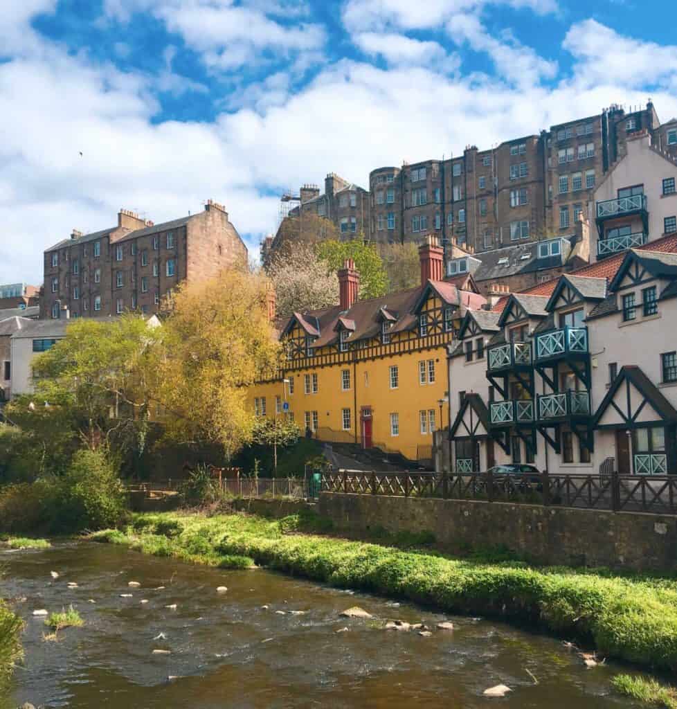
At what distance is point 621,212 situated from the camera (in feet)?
146

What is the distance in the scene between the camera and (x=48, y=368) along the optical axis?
5178 centimetres

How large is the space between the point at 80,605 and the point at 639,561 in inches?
619

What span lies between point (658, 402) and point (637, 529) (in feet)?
22.3

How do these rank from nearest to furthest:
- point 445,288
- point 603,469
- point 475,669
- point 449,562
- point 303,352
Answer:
point 475,669 < point 449,562 < point 603,469 < point 445,288 < point 303,352

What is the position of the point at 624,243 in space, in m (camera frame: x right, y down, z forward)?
(15.71, -6.11, 44.25)

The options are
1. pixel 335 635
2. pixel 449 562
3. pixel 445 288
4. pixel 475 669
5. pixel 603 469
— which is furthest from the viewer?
pixel 445 288

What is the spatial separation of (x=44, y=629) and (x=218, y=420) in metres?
23.4

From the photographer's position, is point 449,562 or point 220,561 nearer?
point 449,562

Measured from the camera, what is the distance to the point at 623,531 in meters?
20.8

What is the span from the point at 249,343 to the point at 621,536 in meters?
30.0

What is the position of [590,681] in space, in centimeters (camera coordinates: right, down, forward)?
(484, 627, 1541)

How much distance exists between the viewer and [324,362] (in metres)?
51.8

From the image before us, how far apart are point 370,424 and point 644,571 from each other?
28964 mm

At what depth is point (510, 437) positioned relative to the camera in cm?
3528

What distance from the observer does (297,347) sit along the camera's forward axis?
5388 cm

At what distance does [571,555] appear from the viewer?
22.2m

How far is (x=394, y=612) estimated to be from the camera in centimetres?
2169

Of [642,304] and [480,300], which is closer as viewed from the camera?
[642,304]

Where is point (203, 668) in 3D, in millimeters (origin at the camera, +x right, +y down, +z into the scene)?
(-2858, 6629, 16984)

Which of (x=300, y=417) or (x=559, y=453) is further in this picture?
(x=300, y=417)

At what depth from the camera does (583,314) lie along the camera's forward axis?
3053 centimetres

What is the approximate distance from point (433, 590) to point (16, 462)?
3532cm
